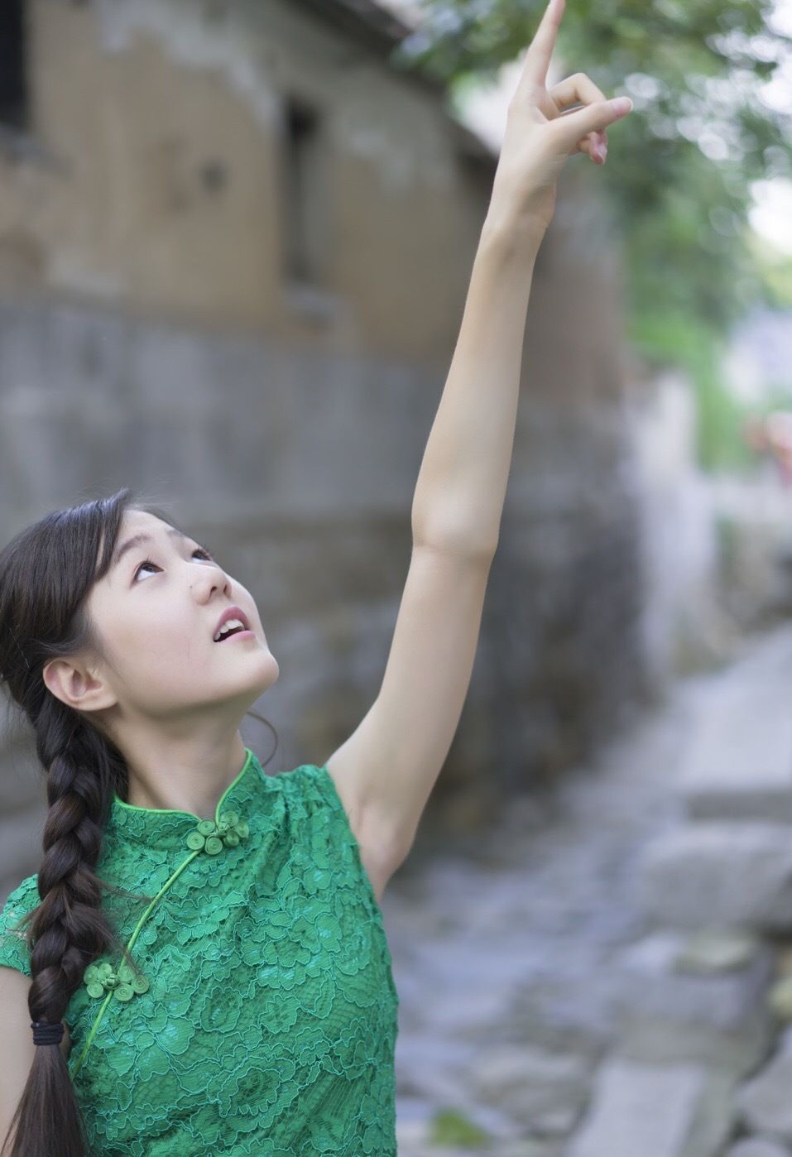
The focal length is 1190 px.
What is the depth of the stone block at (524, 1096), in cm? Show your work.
Edges: (471, 1082), (589, 1082)
Physical span ≈ 34.5 cm
Span in pixels = 589 - 471 = 118 px
Depth = focal length × physical span / span in pixels = 1190 × 34.5 / 118 = 347.9 cm
